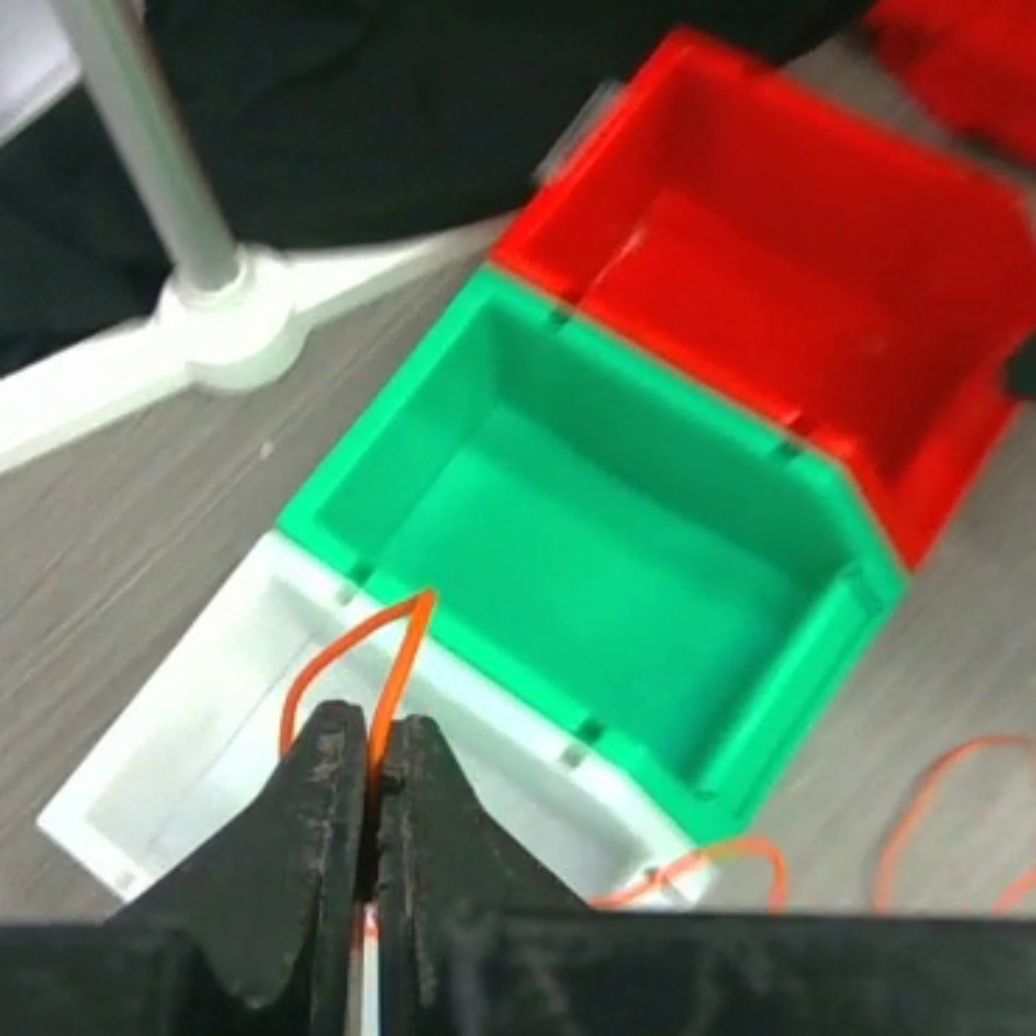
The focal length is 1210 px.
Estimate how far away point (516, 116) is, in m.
0.493
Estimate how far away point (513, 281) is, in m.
0.418
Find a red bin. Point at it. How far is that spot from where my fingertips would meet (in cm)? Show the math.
Where the fingertips would meet: at (365, 732), depth ~ 14.9 cm
Red bin: at (754, 231), depth ~ 49.1 cm
Forward = object depth - fingertip depth = 49.1 - 14.9 = 34.2 cm
Right of the fingertips ~ 15.3 cm
Down from the fingertips ~ -16.3 cm
Total distance = sqrt(forward**2 + right**2 + down**2) = sqrt(34.2**2 + 15.3**2 + (-16.3)**2) = 40.9 cm
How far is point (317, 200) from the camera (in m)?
0.499
